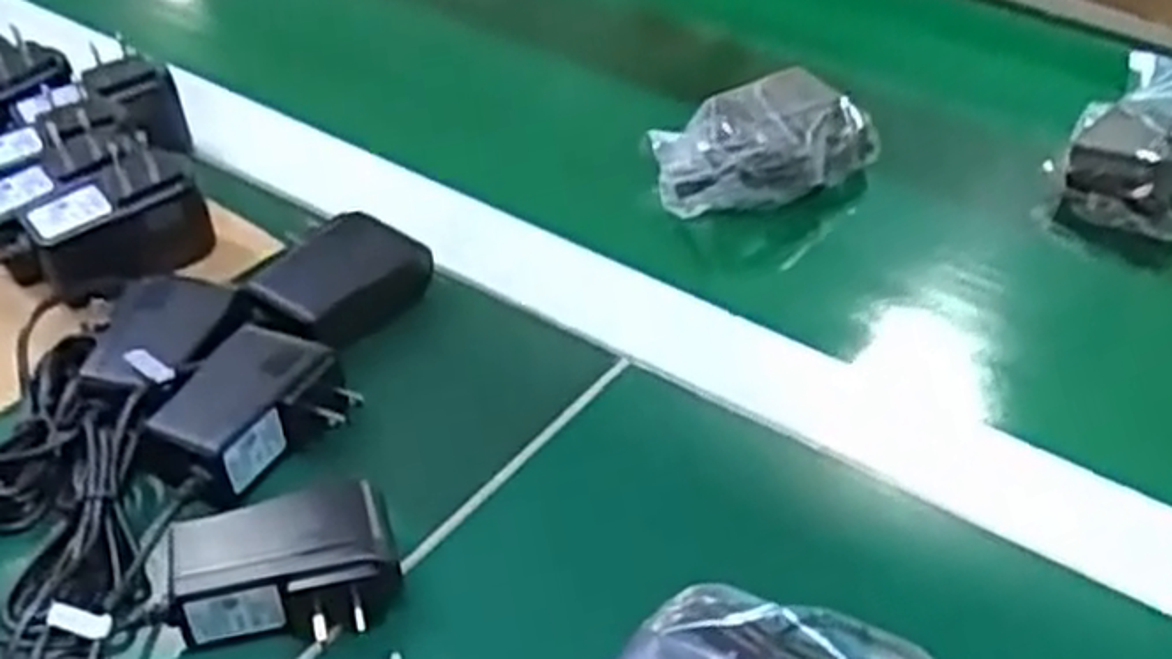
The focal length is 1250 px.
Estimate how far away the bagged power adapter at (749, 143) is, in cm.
64.1
